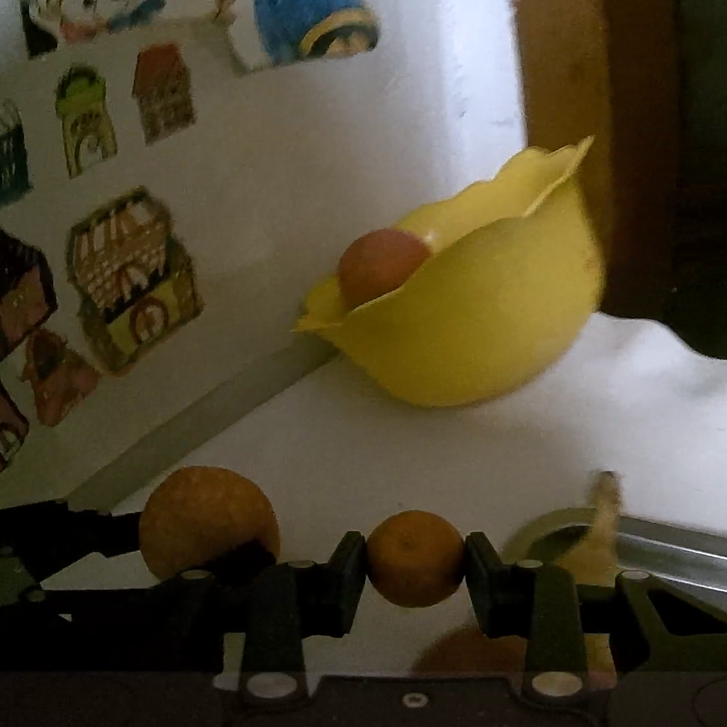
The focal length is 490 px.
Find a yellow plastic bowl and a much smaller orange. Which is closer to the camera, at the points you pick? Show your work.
Yellow plastic bowl: pixel (512, 280), depth ≈ 21.4 cm
Much smaller orange: pixel (415, 553), depth ≈ 12.6 cm
Depths: 12.6 < 21.4
Closer to the camera: much smaller orange
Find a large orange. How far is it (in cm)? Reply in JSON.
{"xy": [201, 512], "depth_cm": 17.5}
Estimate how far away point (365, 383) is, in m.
0.34
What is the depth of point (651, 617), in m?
0.07
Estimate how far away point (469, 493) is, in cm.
26.3
